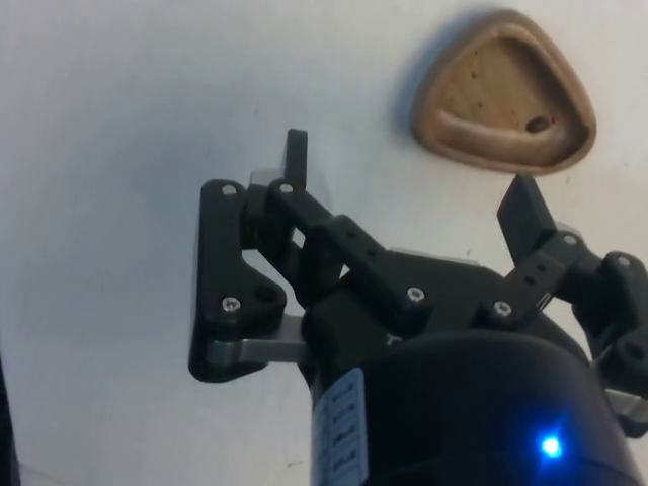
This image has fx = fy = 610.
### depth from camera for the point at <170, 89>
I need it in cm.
About 33.2 centimetres.

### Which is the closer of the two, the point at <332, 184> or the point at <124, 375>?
The point at <332, 184>.

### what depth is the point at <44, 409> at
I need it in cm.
About 49.1 centimetres.

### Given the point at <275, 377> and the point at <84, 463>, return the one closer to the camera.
The point at <275, 377>.

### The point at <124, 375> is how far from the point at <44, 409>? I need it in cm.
About 8.2 centimetres.

